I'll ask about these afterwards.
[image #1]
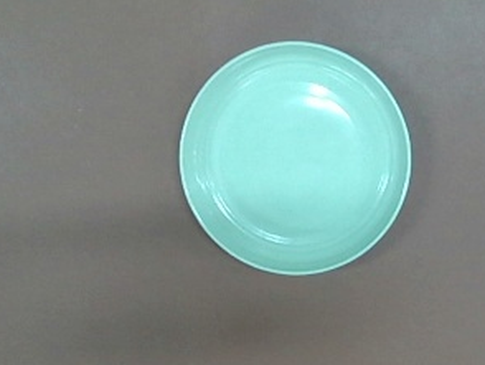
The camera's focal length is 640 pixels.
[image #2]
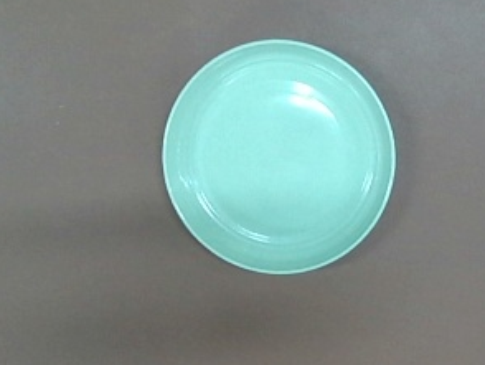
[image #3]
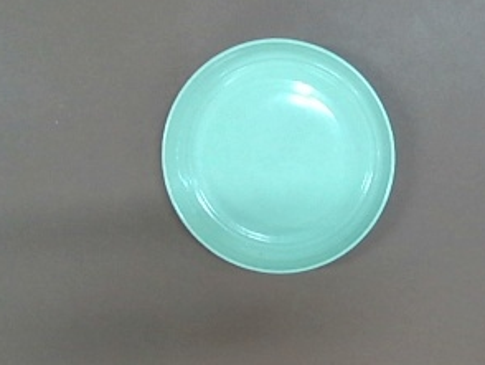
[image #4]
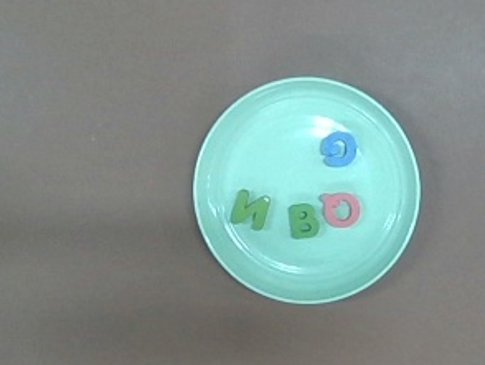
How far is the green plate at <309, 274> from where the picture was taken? About 23.1 in.
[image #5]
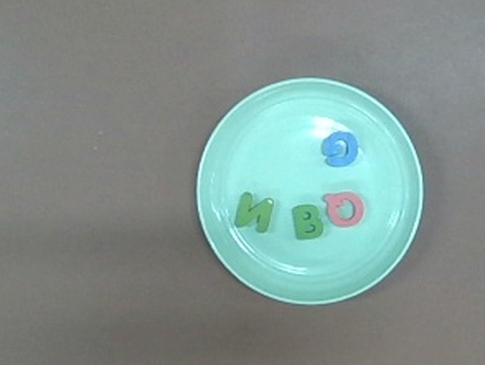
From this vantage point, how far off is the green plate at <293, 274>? About 23.1 in.
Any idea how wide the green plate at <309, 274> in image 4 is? About 7.7 in.
